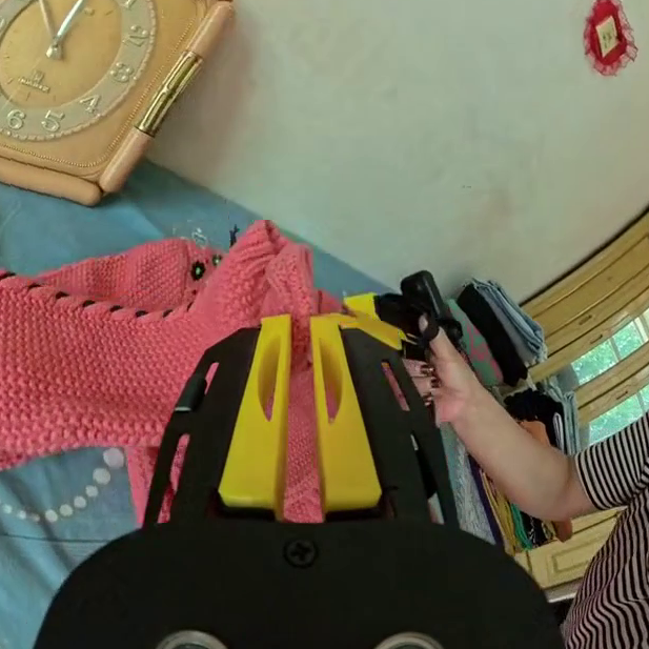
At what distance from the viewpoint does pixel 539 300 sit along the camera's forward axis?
5.685 ft

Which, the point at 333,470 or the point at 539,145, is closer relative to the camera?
the point at 333,470

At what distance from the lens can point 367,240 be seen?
2.834ft

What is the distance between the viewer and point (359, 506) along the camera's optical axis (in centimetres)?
6.2

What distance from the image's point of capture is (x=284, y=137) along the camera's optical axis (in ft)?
1.705

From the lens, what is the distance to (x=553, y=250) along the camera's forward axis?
1.333 meters

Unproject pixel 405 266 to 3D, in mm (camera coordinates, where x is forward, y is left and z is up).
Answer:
(1039, -296, 209)

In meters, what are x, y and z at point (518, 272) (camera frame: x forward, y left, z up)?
(1.403, -1.055, 0.279)

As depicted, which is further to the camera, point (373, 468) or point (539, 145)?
point (539, 145)

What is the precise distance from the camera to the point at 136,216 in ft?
1.218

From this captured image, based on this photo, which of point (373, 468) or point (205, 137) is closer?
point (373, 468)

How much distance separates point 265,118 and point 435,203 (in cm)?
55.4

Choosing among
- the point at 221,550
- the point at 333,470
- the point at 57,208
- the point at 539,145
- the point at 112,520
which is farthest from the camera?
the point at 539,145

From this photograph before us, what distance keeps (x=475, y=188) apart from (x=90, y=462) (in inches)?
41.78

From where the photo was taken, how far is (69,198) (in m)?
0.285

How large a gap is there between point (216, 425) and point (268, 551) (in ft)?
0.128

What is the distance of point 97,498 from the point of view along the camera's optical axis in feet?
0.604

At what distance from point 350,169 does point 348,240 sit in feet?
0.763

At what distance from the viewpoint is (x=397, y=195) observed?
2.431 feet

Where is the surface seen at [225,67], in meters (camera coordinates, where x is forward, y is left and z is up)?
(0.367, 0.157, 0.436)

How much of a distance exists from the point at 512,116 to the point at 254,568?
959 millimetres

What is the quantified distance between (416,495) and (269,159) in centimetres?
63.6

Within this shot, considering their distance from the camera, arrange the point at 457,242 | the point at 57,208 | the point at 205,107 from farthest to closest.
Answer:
the point at 457,242, the point at 205,107, the point at 57,208
